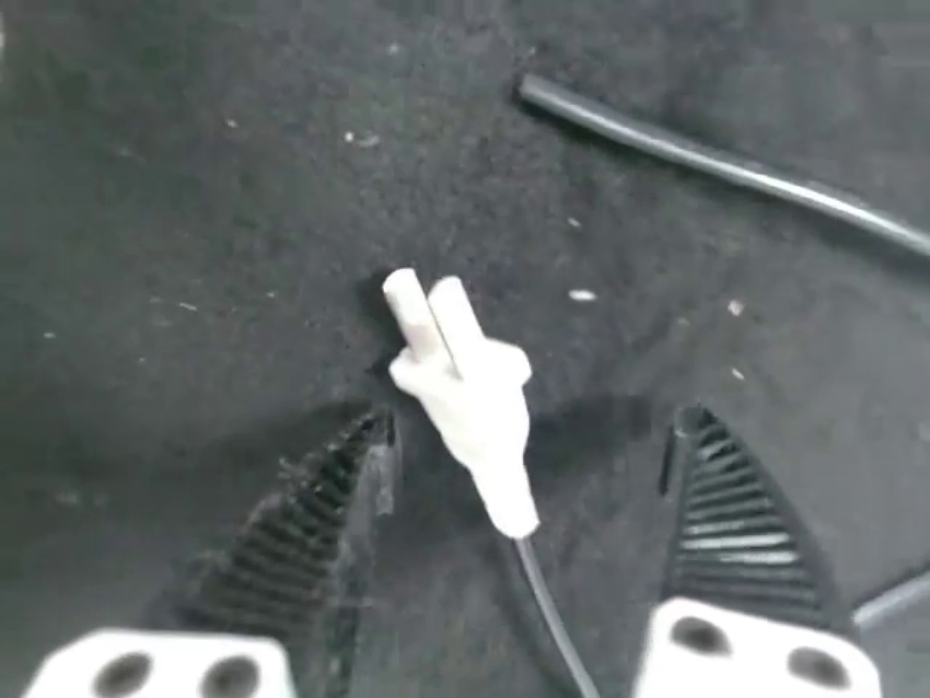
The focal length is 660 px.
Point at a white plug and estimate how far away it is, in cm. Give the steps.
Position in the image: (467, 377)
Endpoints: (433, 423), (526, 358)
Size in the image = √((526 - 433)² + (423 - 358)²) = 113 px
Actual size ≈ 2.0 cm
Depth = focal length × actual size / size in the image = 660 × 2.0 / 113 = 11.7 cm
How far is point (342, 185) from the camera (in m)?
0.106
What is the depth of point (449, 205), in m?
0.109
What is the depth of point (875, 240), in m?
0.117
